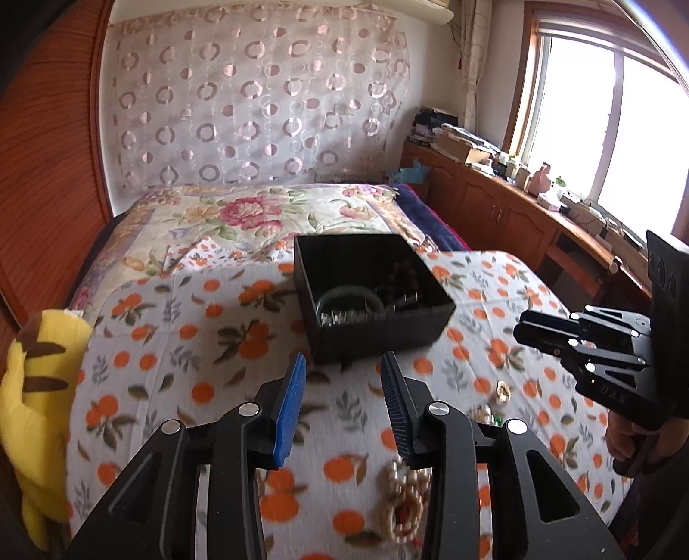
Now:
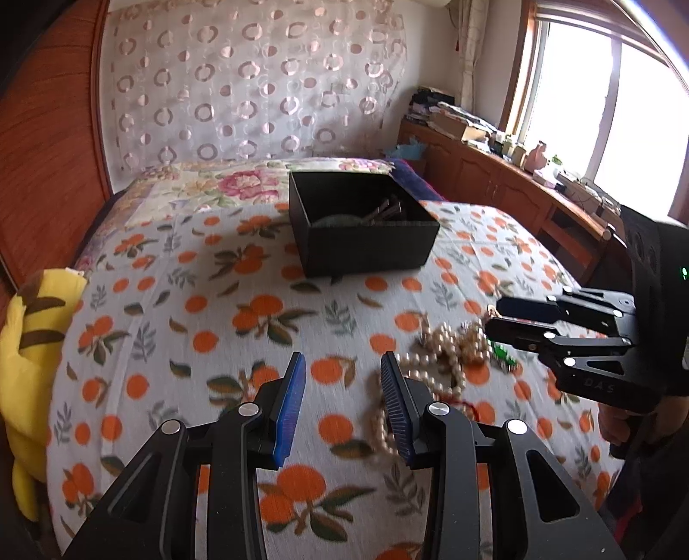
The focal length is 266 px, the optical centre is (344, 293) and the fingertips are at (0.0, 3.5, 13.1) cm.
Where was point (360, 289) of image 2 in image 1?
[370, 376]
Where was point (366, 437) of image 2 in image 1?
[376, 528]
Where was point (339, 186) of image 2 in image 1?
[346, 252]
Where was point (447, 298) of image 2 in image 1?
[457, 378]
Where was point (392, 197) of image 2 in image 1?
[404, 262]
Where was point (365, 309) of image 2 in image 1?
[376, 401]
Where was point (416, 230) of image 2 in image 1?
[431, 316]
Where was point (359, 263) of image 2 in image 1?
[370, 350]
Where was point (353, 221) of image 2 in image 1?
[364, 305]
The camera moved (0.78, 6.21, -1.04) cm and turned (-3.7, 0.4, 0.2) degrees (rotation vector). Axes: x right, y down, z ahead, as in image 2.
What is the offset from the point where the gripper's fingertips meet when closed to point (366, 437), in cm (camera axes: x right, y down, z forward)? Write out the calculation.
In image 1: (376, 528)
Lens distortion: too large to triangulate
Depth ≈ 14.7 cm
Right of the camera ≈ 1.4 cm
Down from the camera ≈ 9.0 cm
From the fingertips = (right, down, depth) − fingertips = (1.4, 9.0, 14.7) − (0.0, 3.5, 13.1) = (1.4, 5.5, 1.6) cm
Between the fingers? no
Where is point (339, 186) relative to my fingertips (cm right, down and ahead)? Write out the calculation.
In image 1: (346, 252)
Lens distortion: too large to triangulate
Depth ≈ 30.6 cm
Right of the camera ≈ -0.6 cm
Down from the camera ≈ -13.0 cm
From the fingertips = (right, down, depth) − fingertips = (-0.6, -13.0, 30.6) − (0.0, 3.5, 13.1) = (-0.6, -16.5, 17.5) cm
Between the fingers? no
